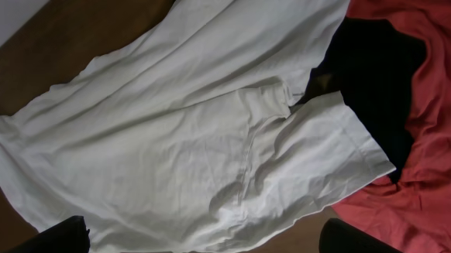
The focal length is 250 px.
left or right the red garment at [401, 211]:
right
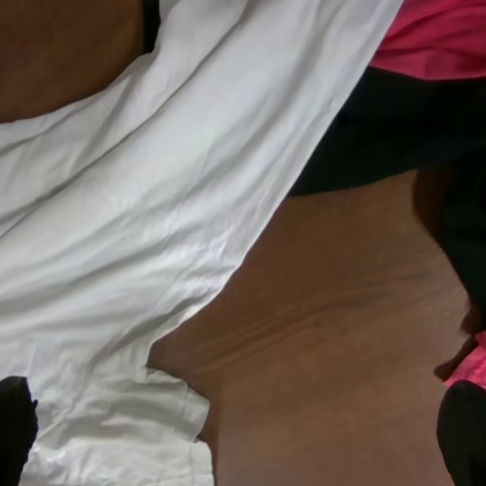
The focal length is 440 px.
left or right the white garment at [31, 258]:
left
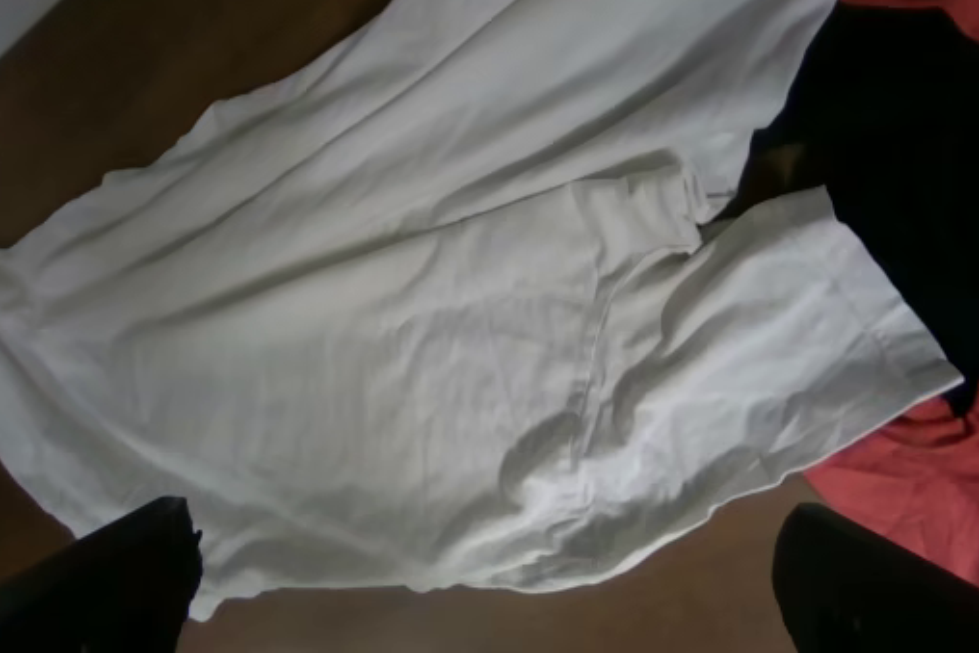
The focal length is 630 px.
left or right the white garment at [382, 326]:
left
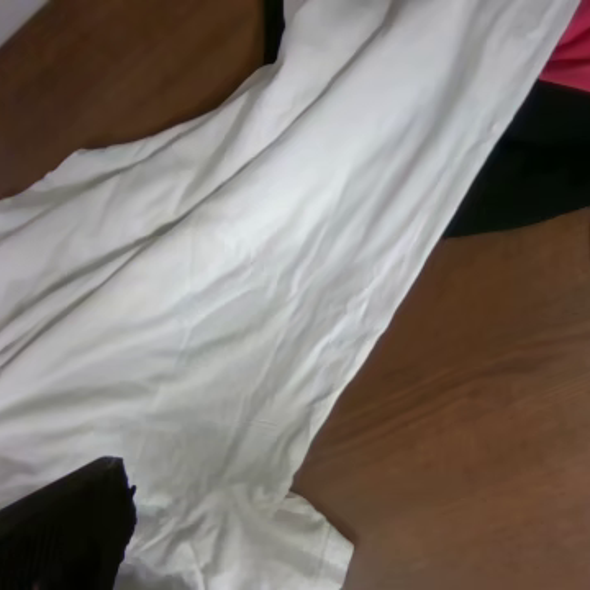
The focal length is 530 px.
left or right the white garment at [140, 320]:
left
